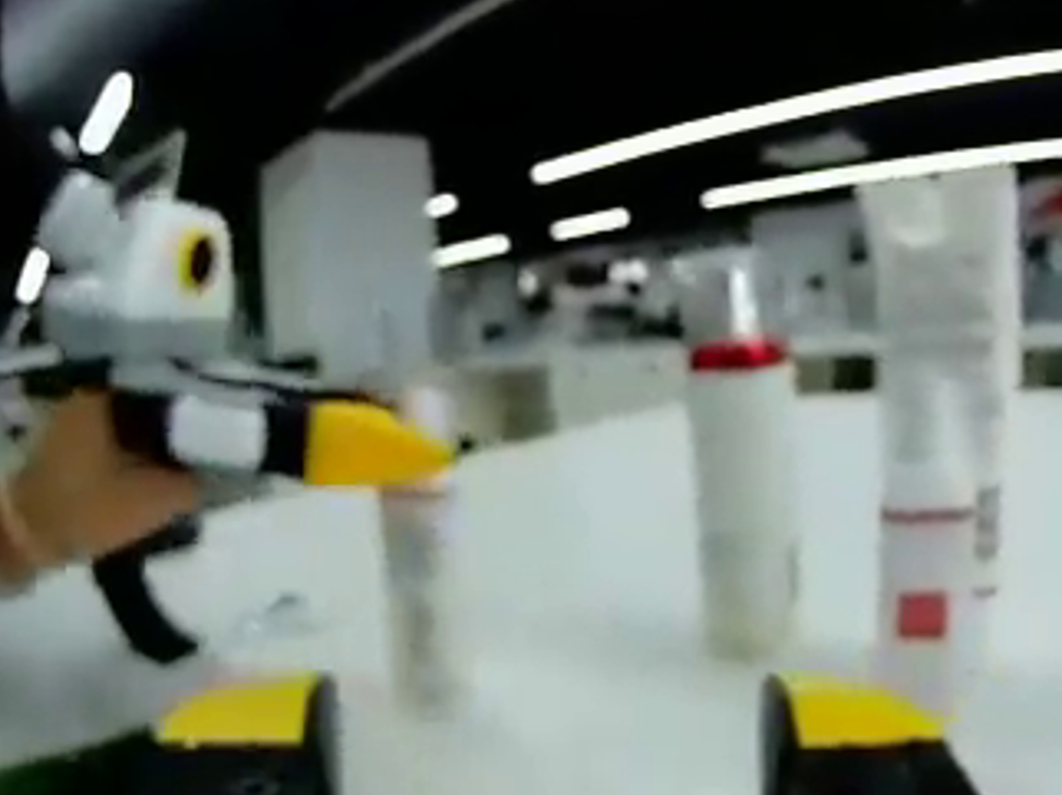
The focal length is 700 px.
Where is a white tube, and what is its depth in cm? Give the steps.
Position in the image: (740, 397)
Edges: (697, 498), (793, 498)
Apparent size = 793 - 697 = 96 px
True size ≈ 4.0 cm
Depth = focal length * true size / apparent size = 700 * 4.0 / 96 = 29.2 cm
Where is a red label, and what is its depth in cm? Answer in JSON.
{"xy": [921, 611], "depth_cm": 17.2}
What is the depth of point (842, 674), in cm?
24.4
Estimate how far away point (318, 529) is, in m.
0.552
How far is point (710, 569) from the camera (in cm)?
28.3
